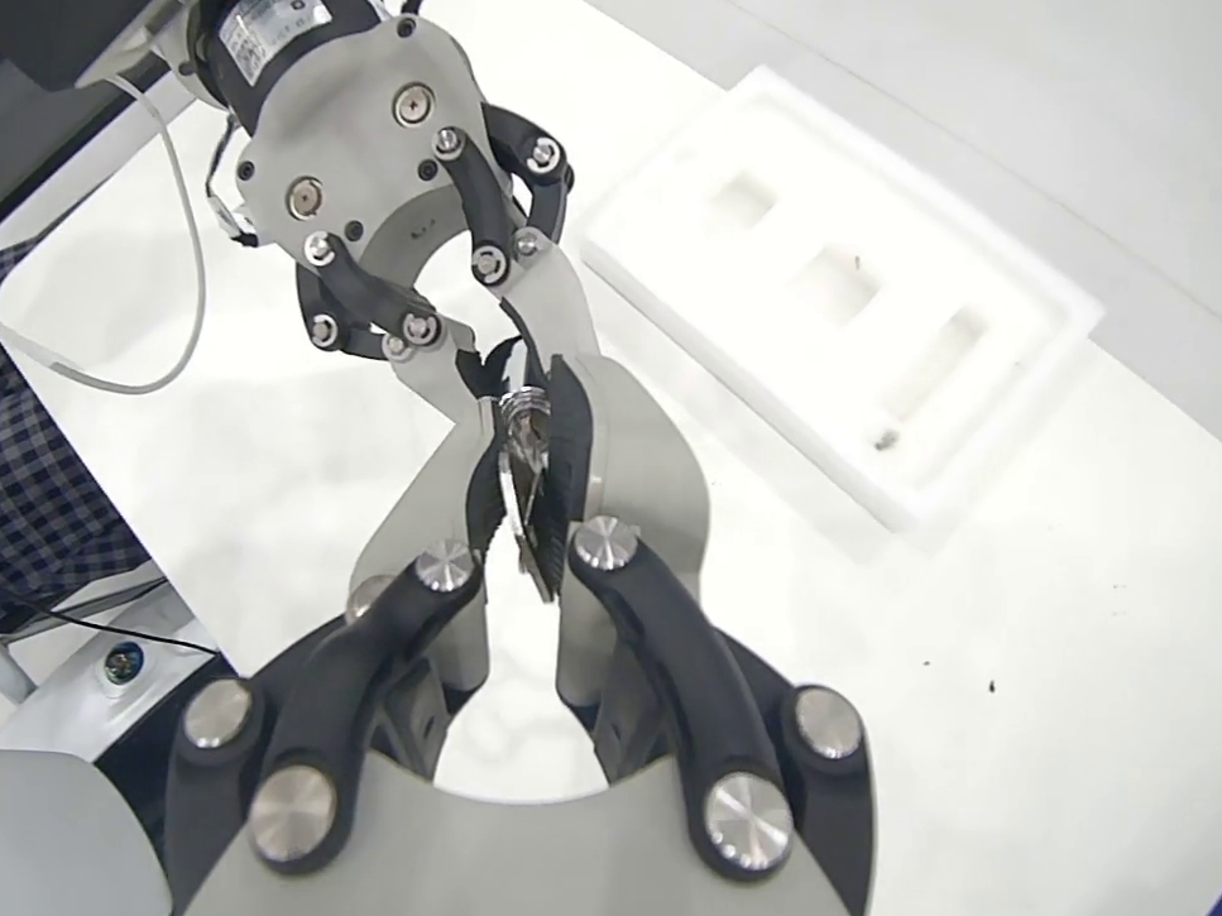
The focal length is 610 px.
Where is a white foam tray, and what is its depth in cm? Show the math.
Pixel: (714, 289)
Endpoints: (660, 151), (1012, 431)
Size in pixels = √((1012 - 660)² + (431 - 151)²) = 450 px
Actual size ≈ 31.3 cm
Distance = focal length · actual size / size in pixels = 610 · 31.3 / 450 = 42.4 cm
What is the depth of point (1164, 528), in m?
0.377
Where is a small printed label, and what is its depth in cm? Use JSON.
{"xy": [278, 15], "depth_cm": 16.0}
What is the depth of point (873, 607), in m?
0.395
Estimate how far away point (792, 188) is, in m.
0.444
